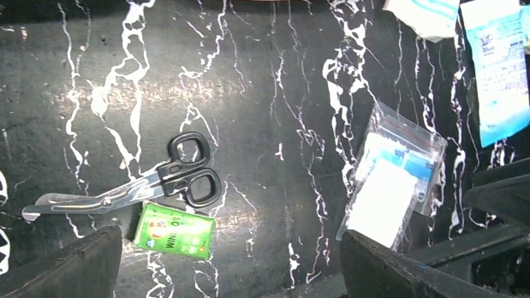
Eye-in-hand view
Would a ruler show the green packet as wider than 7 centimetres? no
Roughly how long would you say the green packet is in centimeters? 5.7
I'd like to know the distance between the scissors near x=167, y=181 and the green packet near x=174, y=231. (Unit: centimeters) 4.1
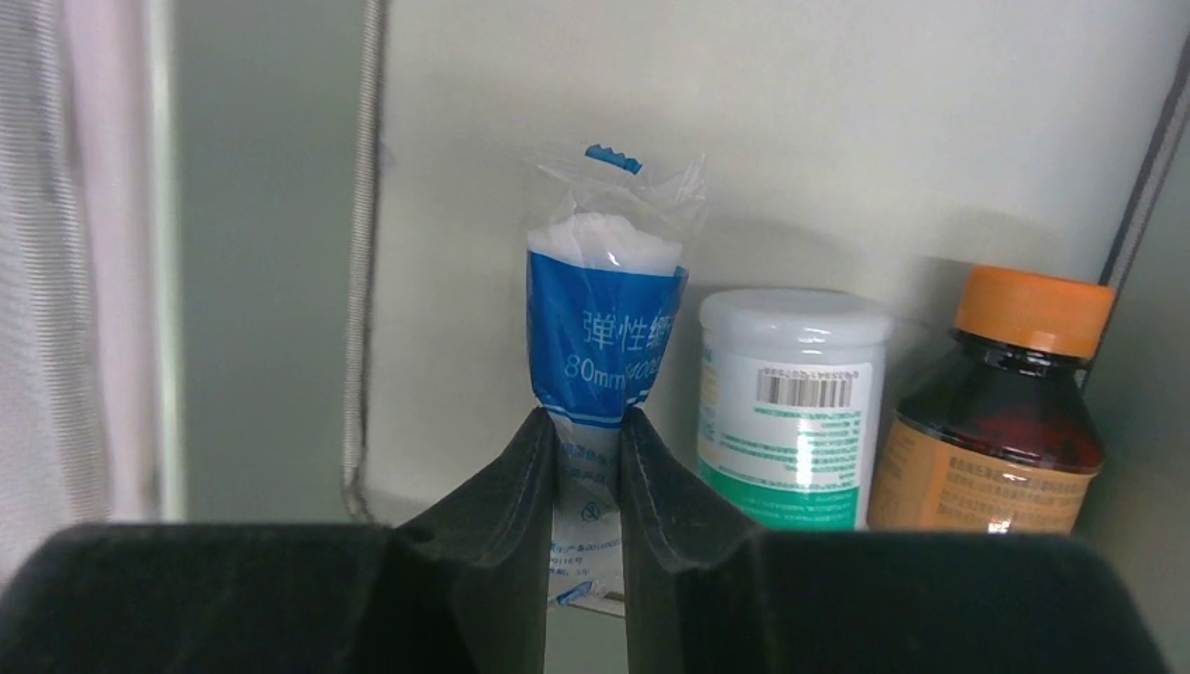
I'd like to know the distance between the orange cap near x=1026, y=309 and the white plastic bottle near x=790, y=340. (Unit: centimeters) 5.4
